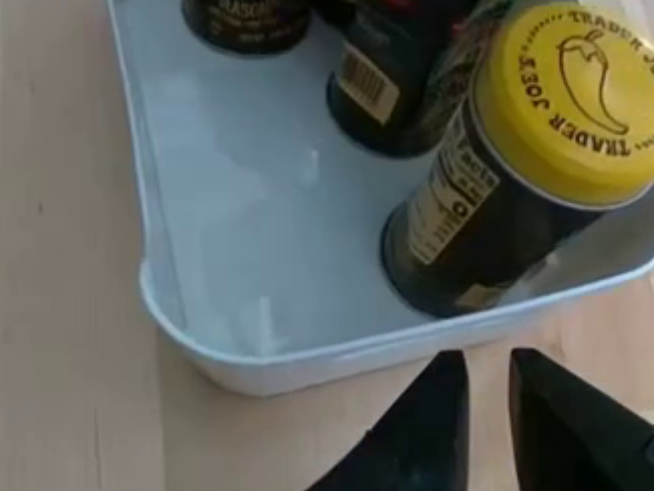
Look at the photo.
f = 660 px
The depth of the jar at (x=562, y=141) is 5.5in.
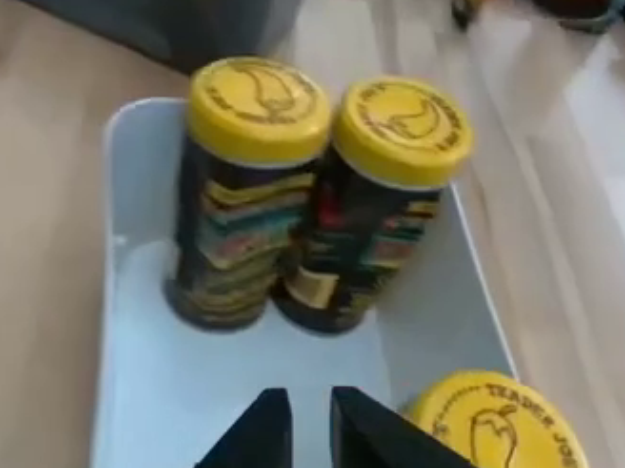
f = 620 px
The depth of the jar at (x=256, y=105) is 8.0in.
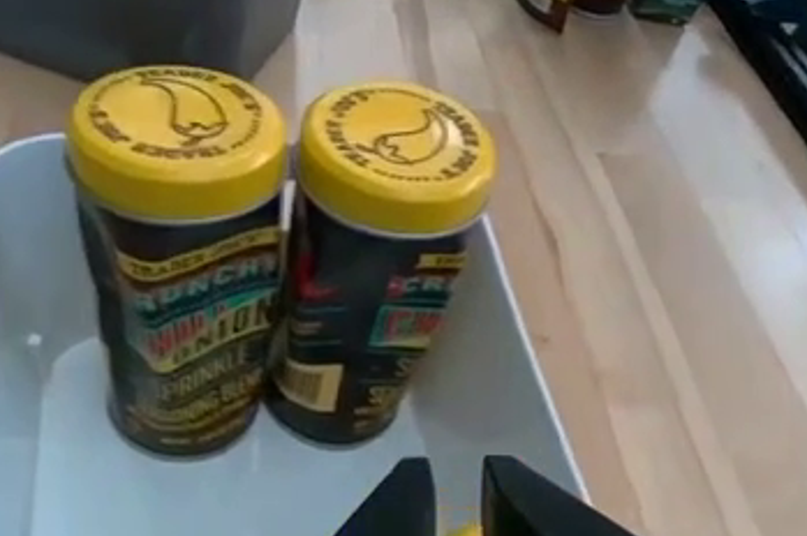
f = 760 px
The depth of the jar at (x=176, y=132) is 6.5in.
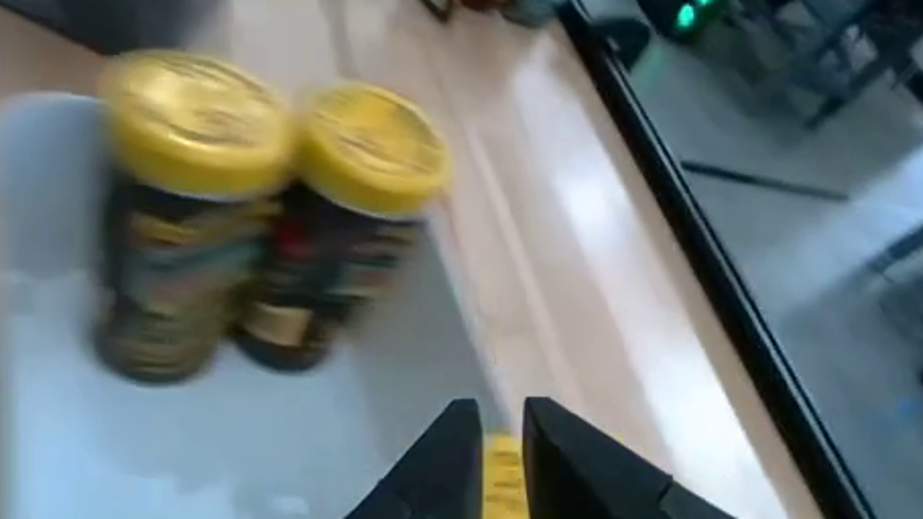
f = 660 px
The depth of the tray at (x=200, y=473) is 9.2in.
